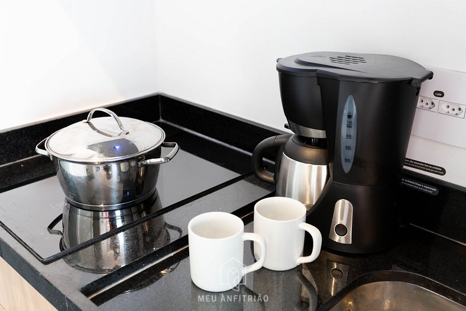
length estimate for the glass pot lid at <104, 138>	0.2 meters
Distance (the coffee maker lid at <353, 67>, the glass pot lid at <104, 138>)	0.5 meters
width (the black coffee maker)	0.2 meters
closest between the white ceramic mug at <220, 250> and the glass pot lid at <104, 138>	the white ceramic mug
estimated depth of the stainless steel carafe	1.3 meters
